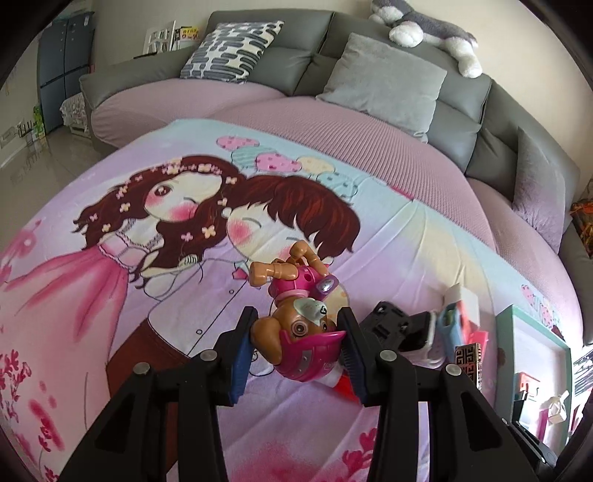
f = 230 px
Check whether the distance from the camera to the toy dog at (296, 315) exceeds 5 centimeters.
Answer: yes
Check whether the distance from the camera to the cartoon blanket at (111, 278) exceeds 30 centimeters.
Answer: no
Check whether the distance from the camera to the point at (151, 290) exceeds 26 centimeters.
Answer: no
Check whether the distance from the camera to the point at (258, 210) exceeds 11 centimeters.
Answer: yes
Check whether the distance from the camera to the point at (249, 291) exceeds 30 centimeters.
Answer: no
Check whether the distance from the camera to the point at (467, 308) exceeds 40 centimeters.
Answer: no
